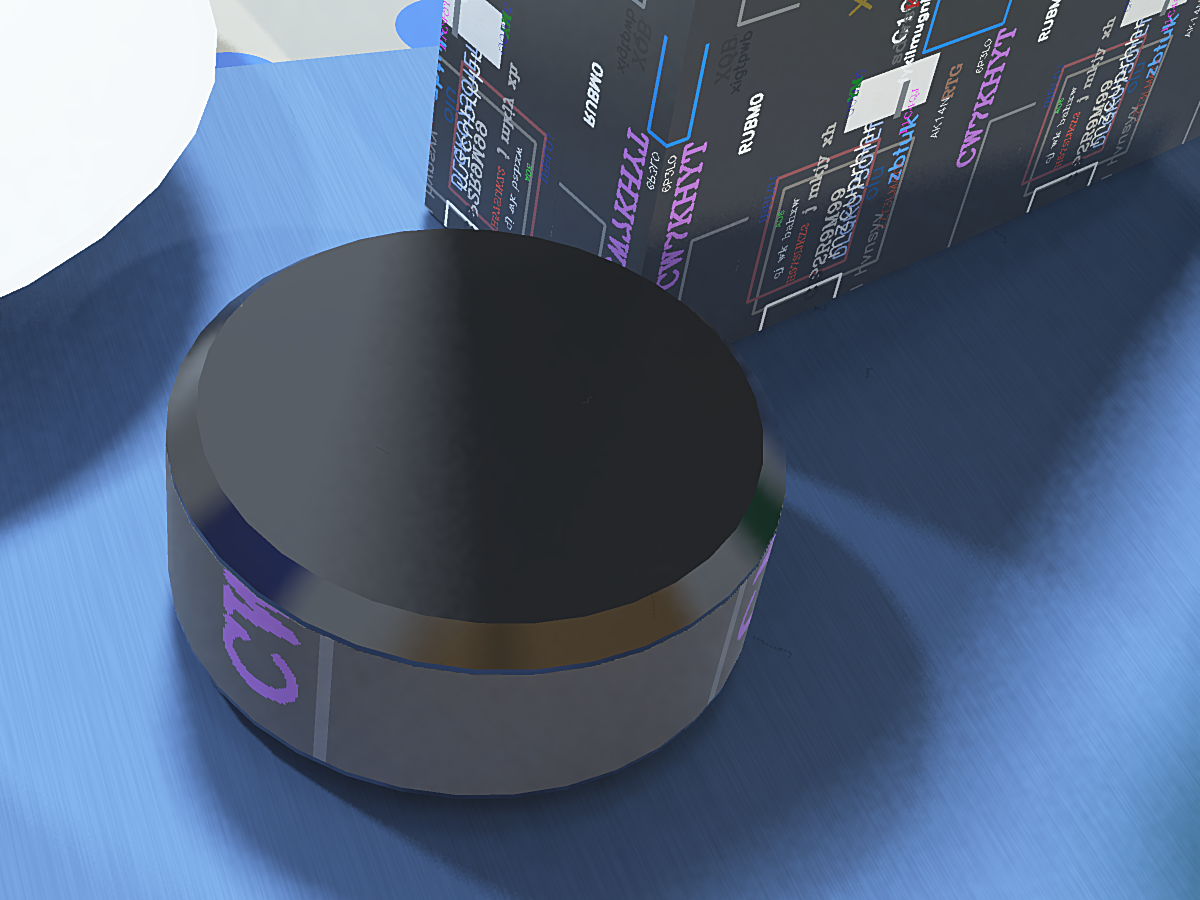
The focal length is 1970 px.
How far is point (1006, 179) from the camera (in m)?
0.363
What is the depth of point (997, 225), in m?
0.372
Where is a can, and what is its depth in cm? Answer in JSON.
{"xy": [468, 511], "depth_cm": 25.4}
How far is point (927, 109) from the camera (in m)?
0.330
